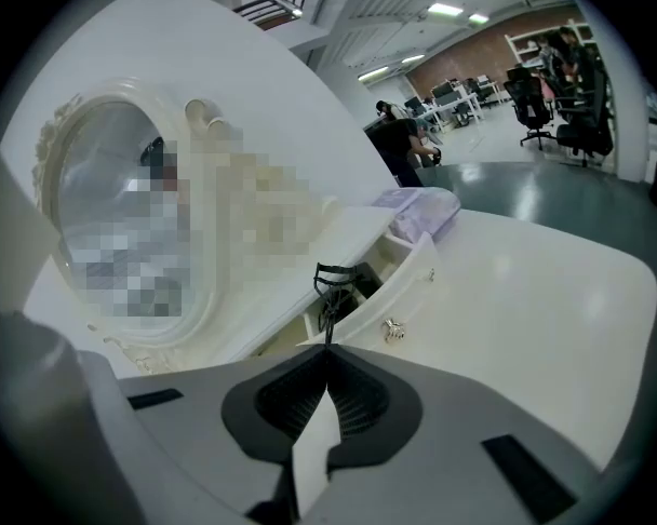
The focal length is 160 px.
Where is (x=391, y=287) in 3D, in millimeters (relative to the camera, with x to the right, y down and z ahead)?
(55, 22, 135)

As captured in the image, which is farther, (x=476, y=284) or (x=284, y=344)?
(x=284, y=344)

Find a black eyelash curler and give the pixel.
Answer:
(334,284)

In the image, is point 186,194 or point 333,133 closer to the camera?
point 186,194

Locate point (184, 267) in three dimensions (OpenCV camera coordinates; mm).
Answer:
(-259, 8, 236)

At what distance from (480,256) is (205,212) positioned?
391 millimetres

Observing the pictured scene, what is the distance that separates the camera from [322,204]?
27.5 cm

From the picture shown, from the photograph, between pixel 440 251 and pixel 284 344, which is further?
pixel 284 344

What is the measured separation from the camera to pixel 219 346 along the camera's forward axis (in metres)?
0.290

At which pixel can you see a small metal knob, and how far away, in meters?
(393, 330), 0.134 meters

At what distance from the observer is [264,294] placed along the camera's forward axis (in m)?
0.292

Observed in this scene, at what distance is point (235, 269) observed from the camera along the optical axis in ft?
0.890

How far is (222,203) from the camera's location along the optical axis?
0.226 meters

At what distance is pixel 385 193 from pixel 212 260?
1.098 feet

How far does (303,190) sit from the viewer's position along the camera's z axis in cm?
25.6

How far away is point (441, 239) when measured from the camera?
21.4 cm

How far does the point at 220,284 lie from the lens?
264mm

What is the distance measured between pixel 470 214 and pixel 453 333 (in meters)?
0.189

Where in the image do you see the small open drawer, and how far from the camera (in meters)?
[414,279], 0.140 meters

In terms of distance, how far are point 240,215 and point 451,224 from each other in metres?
0.335
